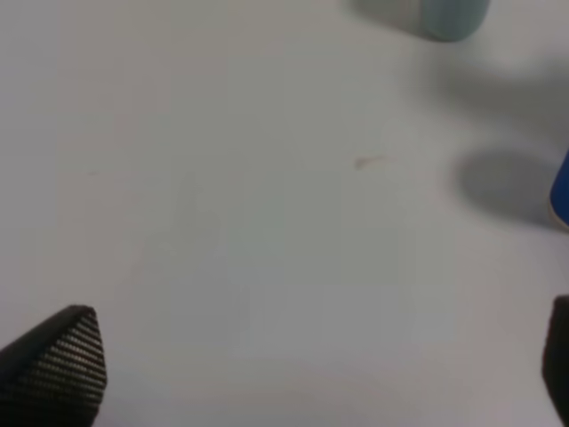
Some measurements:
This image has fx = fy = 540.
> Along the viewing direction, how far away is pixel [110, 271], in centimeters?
~39.2 cm
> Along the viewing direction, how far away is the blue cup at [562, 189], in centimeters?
~37.9 cm
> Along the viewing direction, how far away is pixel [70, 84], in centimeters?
~51.2 cm
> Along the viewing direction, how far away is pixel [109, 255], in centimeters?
~40.1 cm
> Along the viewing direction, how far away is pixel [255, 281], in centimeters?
~38.4 cm
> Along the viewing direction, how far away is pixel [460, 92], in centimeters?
~48.5 cm
